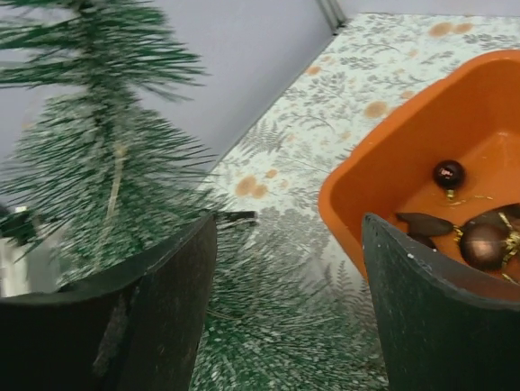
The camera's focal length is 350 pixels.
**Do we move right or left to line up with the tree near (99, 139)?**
left

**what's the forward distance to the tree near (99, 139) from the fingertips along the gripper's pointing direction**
1.0 inches

